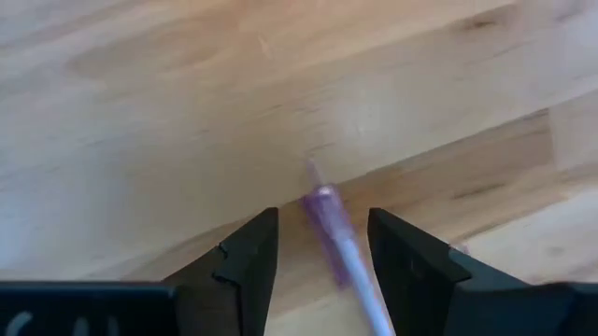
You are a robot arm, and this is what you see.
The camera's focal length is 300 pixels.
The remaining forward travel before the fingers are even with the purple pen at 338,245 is 1 cm.
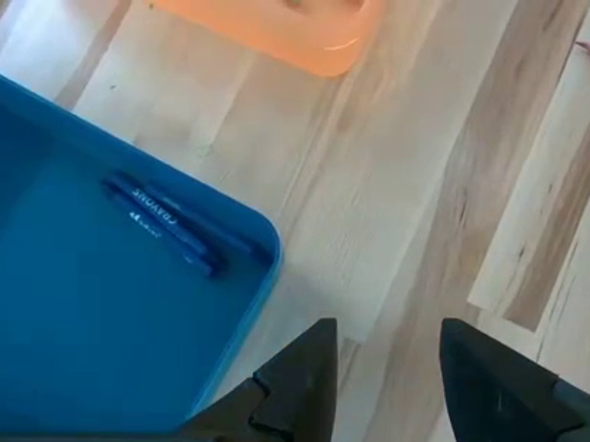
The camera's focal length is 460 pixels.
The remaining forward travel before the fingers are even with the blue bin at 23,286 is 15 cm.
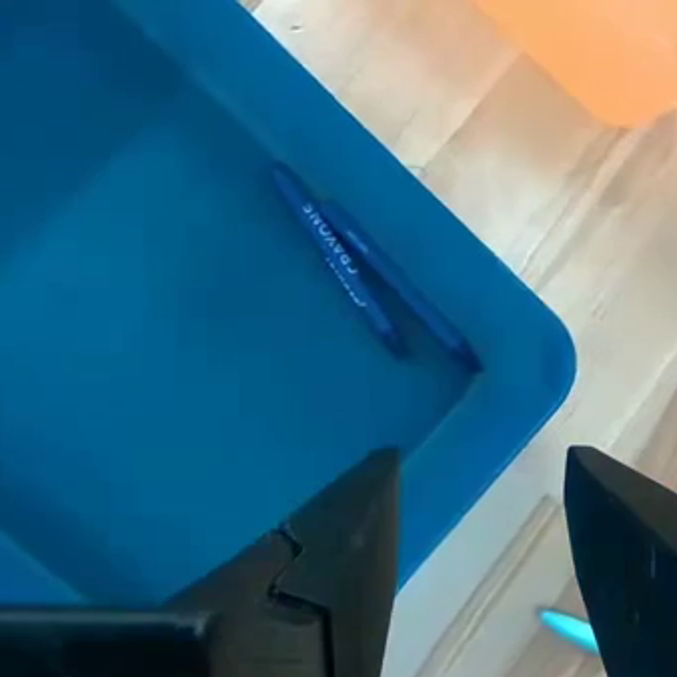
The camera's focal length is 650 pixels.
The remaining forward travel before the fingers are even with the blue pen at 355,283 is 15 cm.
